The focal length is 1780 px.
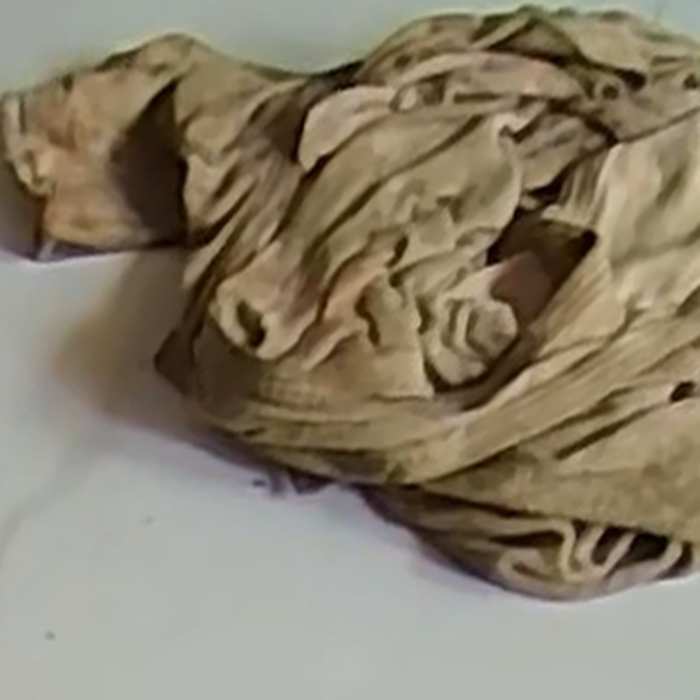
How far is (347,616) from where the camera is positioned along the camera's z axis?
1.329 feet

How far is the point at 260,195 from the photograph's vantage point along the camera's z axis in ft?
1.585

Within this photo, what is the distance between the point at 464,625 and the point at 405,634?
0.014m

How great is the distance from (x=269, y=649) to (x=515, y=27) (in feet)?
0.649

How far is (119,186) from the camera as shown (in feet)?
1.624

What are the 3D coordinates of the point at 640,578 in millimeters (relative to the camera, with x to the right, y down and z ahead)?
(68, 53, 414)

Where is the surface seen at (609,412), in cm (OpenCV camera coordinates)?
(6.1, 1.5, 42.0)

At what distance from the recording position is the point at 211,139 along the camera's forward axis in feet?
1.592

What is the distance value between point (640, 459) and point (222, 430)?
99 mm

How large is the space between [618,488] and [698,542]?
0.022m

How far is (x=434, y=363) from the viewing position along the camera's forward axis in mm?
438

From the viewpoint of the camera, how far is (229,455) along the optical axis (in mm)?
433

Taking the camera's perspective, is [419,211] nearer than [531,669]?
No

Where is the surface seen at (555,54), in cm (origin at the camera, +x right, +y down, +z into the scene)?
(5.6, -8.0, 49.8)

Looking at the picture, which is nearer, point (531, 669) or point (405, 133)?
point (531, 669)

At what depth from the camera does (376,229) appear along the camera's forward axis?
1.548 feet

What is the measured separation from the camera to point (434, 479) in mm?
416

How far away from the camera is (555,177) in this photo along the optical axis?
0.490 m

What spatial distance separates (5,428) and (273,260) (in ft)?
0.269

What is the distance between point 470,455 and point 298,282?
7.4 cm
